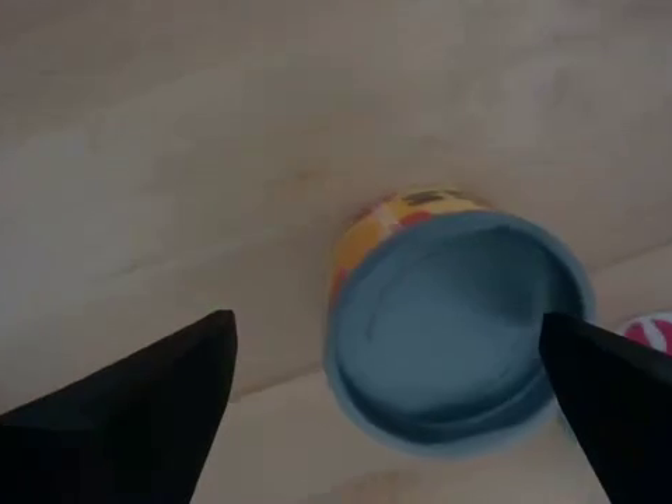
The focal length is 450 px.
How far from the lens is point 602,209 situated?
5.32 inches

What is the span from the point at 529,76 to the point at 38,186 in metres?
0.136

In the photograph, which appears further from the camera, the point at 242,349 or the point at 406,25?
the point at 242,349

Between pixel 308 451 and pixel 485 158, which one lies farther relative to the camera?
pixel 308 451

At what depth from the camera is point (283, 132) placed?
123mm

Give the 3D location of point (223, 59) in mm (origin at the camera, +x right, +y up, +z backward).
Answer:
(-28, 49, -116)

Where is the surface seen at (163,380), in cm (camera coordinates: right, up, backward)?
(-2.7, -2.0, -7.3)

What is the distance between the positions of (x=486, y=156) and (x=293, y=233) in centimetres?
6.0

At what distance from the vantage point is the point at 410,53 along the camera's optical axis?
11.8 cm

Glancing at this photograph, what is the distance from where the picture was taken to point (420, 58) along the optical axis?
118 mm

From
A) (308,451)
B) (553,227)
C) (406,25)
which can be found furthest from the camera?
(308,451)

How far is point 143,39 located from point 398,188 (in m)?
0.076

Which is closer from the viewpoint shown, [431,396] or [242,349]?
[431,396]

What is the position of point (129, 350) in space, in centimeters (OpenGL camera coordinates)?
(-6.4, -3.1, -14.4)

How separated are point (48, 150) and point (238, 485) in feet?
0.416

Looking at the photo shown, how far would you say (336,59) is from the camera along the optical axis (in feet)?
0.386

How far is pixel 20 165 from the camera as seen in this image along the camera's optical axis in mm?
123

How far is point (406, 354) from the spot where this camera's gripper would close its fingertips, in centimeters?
1.5

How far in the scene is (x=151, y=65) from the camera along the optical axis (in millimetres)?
116

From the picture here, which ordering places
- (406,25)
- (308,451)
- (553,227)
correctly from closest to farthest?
(406,25) → (553,227) → (308,451)

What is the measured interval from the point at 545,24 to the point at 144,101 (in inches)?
4.19

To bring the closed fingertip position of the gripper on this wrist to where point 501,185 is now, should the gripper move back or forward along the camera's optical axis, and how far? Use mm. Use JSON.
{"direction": "forward", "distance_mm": 22}

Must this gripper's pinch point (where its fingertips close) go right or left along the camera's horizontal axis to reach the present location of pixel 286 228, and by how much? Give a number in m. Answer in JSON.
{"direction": "left", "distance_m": 0.029}

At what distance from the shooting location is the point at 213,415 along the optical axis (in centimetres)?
9.3

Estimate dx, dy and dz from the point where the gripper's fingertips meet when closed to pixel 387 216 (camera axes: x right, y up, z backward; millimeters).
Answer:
(-2, 30, -9)

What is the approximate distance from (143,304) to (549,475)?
163 millimetres

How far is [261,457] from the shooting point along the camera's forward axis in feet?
0.531
